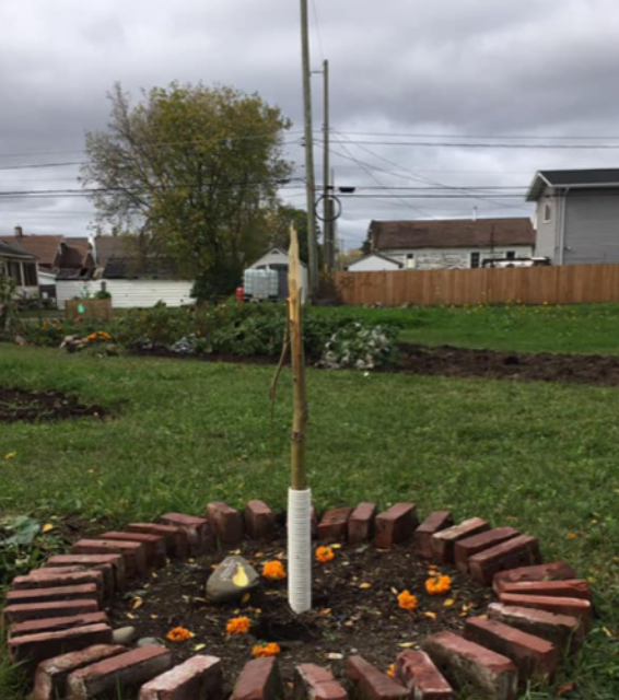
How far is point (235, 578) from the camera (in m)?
2.250
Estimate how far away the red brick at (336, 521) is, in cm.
273.4
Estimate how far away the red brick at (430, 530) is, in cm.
255.3
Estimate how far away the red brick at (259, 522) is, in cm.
277.3
